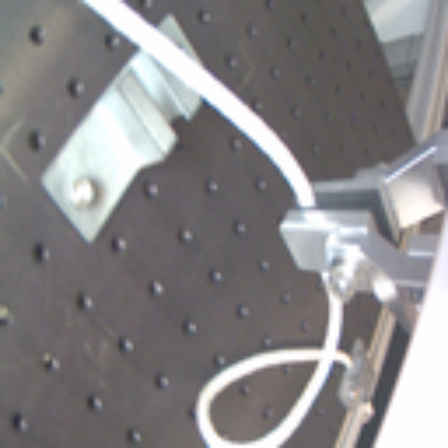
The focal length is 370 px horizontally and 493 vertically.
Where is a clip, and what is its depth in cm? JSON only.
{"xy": [110, 131], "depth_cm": 15.5}
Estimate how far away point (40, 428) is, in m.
0.137
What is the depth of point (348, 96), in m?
0.268
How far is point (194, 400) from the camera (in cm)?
18.5
